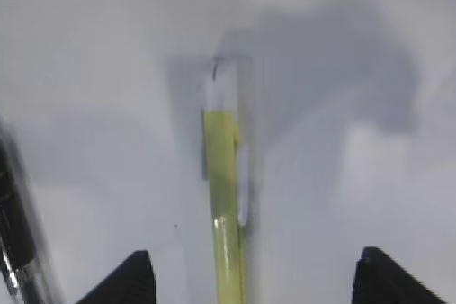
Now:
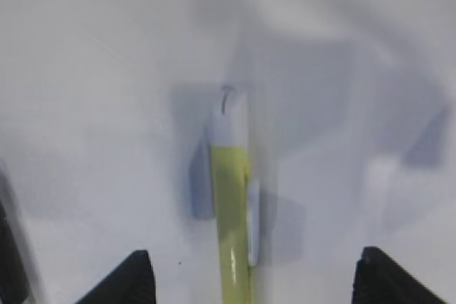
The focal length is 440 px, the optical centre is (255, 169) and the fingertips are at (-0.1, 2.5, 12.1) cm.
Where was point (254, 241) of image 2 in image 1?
[243, 203]
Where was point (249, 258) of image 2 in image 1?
[238, 219]
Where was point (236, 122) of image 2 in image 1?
[226, 88]
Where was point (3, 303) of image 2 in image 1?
[10, 262]
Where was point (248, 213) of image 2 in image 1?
[238, 178]
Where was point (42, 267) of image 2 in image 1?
[48, 231]
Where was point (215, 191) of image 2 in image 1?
[208, 153]
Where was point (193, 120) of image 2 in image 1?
[189, 89]
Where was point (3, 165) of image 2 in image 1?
[12, 133]
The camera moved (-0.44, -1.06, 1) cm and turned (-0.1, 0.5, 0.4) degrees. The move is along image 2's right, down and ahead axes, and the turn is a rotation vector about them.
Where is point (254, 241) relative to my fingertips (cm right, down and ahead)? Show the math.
In image 1: (243, 203)
Lens distortion: small
Without the rotation = (243, 203) rotated by (0.1, -0.5, -0.4) degrees = (239, 202)
Disparity in y = 202 - 241 = -39 px
Pixels from centre = 202 - 169 = 33 px
Depth = (focal length × move down - pixels from centre × move ahead) / disparity = (440 × (-1.06) - 33 × 1) / (-39) = (-466.4 - 33) / (-39) = -499.4 / (-39) = 12.8 cm
Right of the camera = (x - centre x) × depth / focal length = (254 - 255) × 12.8 / 440 = 0.0 cm
Down from the camera = (y - centre y) × depth / focal length = (241 - 169) × 12.8 / 440 = 2.1 cm
Offset = (right, down, depth) - fingertips = (0.0, 2.1, 12.8) - (-0.1, 2.5, 12.1) = (0.1, -0.4, 0.7) cm
Between the fingers? maybe
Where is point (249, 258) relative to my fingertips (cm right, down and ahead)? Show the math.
In image 1: (238, 219)
Lens distortion: small
Without the rotation = (238, 219) rotated by (0.1, -0.5, -0.4) degrees = (235, 218)
Disparity in y = 218 - 258 = -40 px
Pixels from centre = 218 - 169 = 49 px
Depth = (focal length × move down - pixels from centre × move ahead) / disparity = (440 × (-1.06) - 49 × 1) / (-40) = (-466.4 - 49) / (-40) = -515.4 / (-40) = 12.9 cm
Right of the camera = (x - centre x) × depth / focal length = (249 - 255) × 12.9 / 440 = -0.2 cm
Down from the camera = (y - centre y) × depth / focal length = (258 - 169) × 12.9 / 440 = 2.6 cm
Offset = (right, down, depth) - fingertips = (-0.2, 2.6, 12.9) - (-0.1, 2.5, 12.1) = (-0.1, 0.1, 0.8) cm
Between the fingers? maybe
